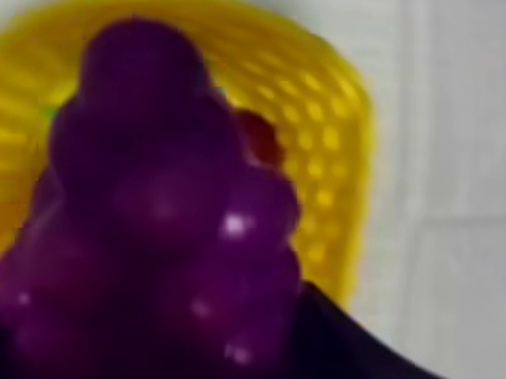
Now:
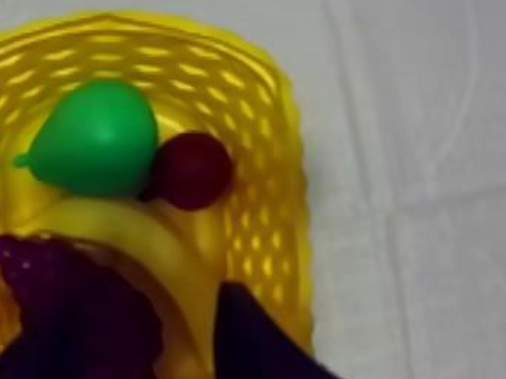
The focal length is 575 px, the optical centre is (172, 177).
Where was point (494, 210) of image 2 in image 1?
out of view
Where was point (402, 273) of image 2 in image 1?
[418, 284]
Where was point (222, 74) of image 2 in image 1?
[299, 70]
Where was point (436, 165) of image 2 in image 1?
[473, 184]
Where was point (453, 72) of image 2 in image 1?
out of view
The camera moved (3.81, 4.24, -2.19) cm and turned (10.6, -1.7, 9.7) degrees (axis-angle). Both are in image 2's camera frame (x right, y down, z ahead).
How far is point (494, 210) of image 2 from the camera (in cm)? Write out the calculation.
Match in image 1: out of view, so can't triangulate
Depth ≈ 36.8 cm
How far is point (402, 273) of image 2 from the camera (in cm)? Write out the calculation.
Match in image 1: (418, 284)
Lens distortion: too large to triangulate
Depth ≈ 35.7 cm
